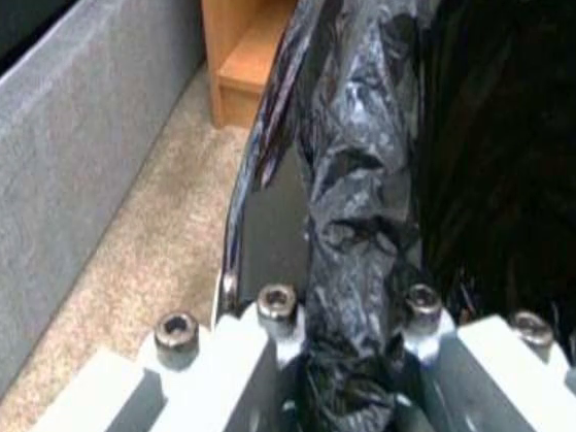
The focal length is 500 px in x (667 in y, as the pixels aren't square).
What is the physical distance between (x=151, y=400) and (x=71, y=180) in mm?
491

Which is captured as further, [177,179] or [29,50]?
[177,179]

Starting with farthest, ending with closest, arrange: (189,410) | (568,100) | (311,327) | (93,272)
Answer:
1. (93,272)
2. (568,100)
3. (311,327)
4. (189,410)

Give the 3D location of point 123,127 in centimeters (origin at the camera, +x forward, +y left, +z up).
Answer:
(60.6, 20.0, 8.1)

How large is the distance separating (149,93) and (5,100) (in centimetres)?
22.7

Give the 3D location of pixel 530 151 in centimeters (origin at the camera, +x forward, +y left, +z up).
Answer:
(22.0, -10.5, 2.1)

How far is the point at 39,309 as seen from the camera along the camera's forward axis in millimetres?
507

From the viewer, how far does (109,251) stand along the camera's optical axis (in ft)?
1.949

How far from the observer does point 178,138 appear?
72.1cm

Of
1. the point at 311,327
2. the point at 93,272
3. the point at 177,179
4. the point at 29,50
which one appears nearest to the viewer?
the point at 311,327

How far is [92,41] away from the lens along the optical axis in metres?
0.533

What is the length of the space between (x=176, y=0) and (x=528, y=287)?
593mm

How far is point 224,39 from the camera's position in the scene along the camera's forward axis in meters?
0.685

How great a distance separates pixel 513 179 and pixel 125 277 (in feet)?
1.489

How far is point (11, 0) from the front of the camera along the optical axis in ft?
1.526

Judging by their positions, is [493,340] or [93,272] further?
[93,272]

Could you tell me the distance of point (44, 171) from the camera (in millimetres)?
487

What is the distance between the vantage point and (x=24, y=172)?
1.515ft

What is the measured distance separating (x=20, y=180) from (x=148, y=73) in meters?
0.233

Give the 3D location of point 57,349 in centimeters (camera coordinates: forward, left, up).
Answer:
(51.6, 23.7, -10.3)

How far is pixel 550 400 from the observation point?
7.5 centimetres

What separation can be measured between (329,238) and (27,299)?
0.472 meters
